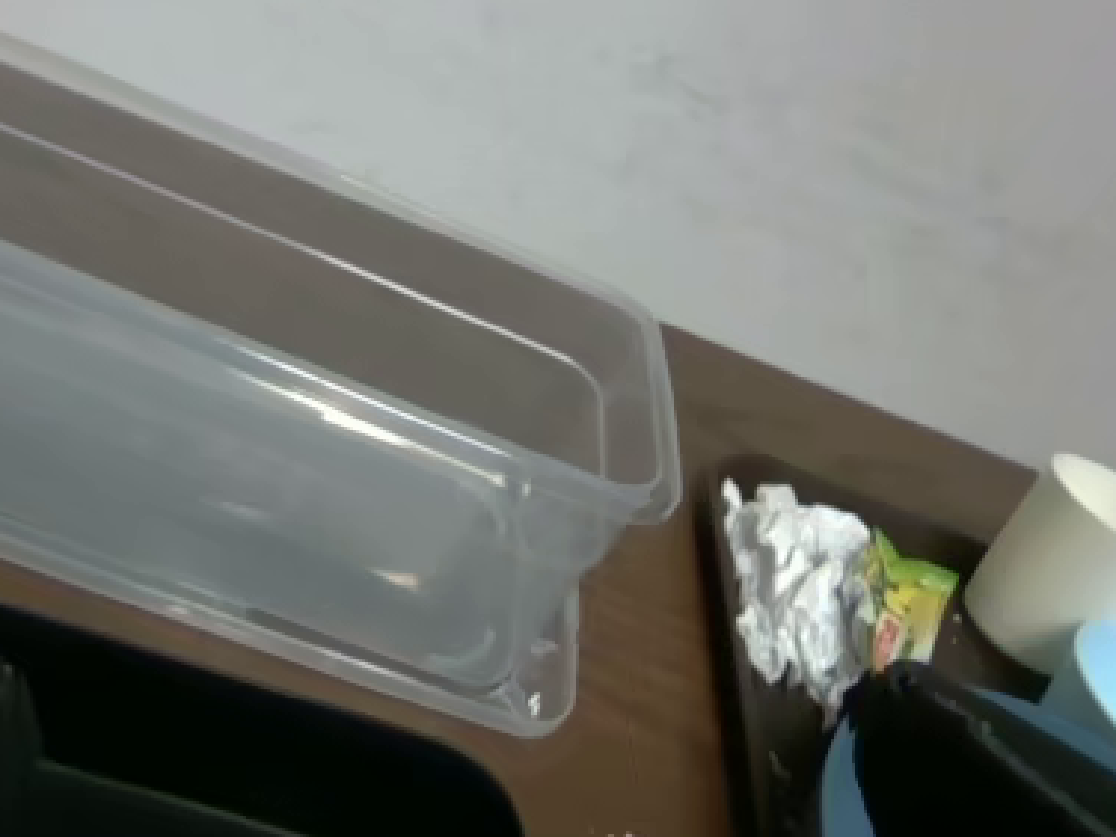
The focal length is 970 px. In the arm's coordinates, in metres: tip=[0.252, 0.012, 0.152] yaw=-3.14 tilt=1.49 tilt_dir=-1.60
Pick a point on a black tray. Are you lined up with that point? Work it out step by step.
Black tray: at (253, 799)
Spot straight below the gripper: below the image
Gap right in the image ≈ 0.007 m
Gap up in the image ≈ 0.089 m
Image right, in the arm's axes = (cos(yaw), sin(yaw)) = (cos(-3.14), sin(-3.14)) = (-1.000, -0.002)
Image up, in the arm's axes = (-sin(yaw), cos(yaw)) = (0.002, -1.000)
Move = gap right × image right + gap up × image up = 0.007 × (-1.000, -0.002) + 0.089 × (0.002, -1.000) = (-0.007, -0.089) m
New position = tip + move = (0.252, 0.012) + (-0.007, -0.089) = (0.245, -0.077) m
Length of the move = √((-0.007)² + (-0.089)²) = 0.089 m
Lined up (within 0.02 m)? 0.089 ≥ 0.02, so no
